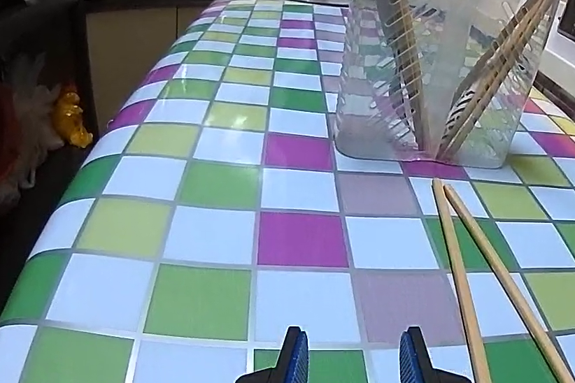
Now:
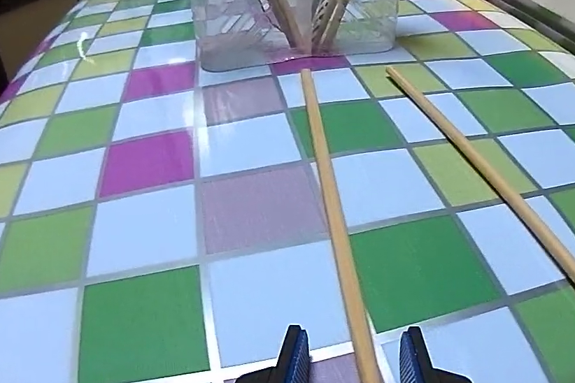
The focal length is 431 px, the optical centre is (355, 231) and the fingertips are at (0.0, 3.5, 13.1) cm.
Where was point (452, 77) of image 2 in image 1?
[551, 207]
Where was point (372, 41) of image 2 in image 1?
[487, 157]
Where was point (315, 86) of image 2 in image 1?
[446, 197]
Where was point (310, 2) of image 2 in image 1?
[444, 110]
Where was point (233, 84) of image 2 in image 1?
[370, 176]
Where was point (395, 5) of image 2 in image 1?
[506, 121]
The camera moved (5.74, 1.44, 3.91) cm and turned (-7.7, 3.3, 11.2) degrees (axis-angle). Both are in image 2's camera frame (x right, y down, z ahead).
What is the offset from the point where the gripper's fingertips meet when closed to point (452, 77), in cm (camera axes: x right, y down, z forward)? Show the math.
Same point in image 1: (551, 207)
Lens distortion: too large to triangulate
Depth by eye ~ 26.4 cm
Right of the camera ~ 6.3 cm
Down from the camera ~ -10.0 cm
From the fingertips = (right, down, depth) - fingertips = (6.3, -10.0, 26.4) - (0.0, 3.5, 13.1) = (6.3, -13.5, 13.3) cm
If I closed now, would that point be between the fingertips? no
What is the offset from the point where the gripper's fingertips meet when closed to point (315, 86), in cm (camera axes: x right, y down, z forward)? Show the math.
Same point in image 1: (446, 197)
Lens distortion: small
With the camera's turn undone = (446, 197) rotated by (7.7, -3.3, -11.2) degrees = (408, 124)
Shift in x = 408 - 315 = 93 px
Pixels from centre = 408 - 355 = 53 px
Depth = (focal length * move right - pixels from centre * move ahead) / shift = (431 * 5.74 - 53 * 3.91) / 93 = (2473.94 - 207.23) / 93 = 2266.71 / 93 = 24.4 cm
Right of the camera ~ -2.3 cm
Down from the camera ~ -8.5 cm
From the fingertips = (right, down, depth) - fingertips = (-2.3, -8.5, 24.4) - (0.0, 3.5, 13.1) = (-2.3, -12.0, 11.3) cm
If I closed now, would that point be between the fingertips? no
